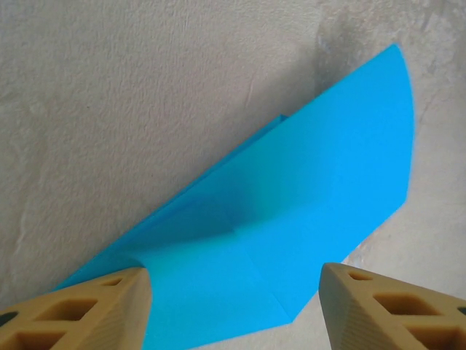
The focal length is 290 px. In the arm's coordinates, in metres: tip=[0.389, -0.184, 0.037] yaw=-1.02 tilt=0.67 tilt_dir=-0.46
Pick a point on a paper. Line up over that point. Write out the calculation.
Paper: pixel (234, 253)
Going straight down, the gripper lands at: (210, 260)
Offset right in the image ≈ 0.010 m
Offset up in the image ≈ 0.001 m
Image right, in the arm's axes = (cos(yaw), sin(yaw)) = (cos(-1.02), sin(-1.02)) = (0.523, -0.852)
Image up, in the arm's axes = (-sin(yaw), cos(yaw)) = (0.852, 0.523)
Move = offset right * image right + offset up * image up = 0.010 * (0.523, -0.852) + 0.001 * (0.852, 0.523) = (0.006, -0.008) m
Goal = tip + move = (0.389, -0.184) + (0.006, -0.008) = (0.395, -0.192) m
Length of the move = sqrt(0.006^2 + (-0.008)^2) = 0.010 m
Lined up before the move (within 0.02 m)? 0.010 < 0.02, so yes
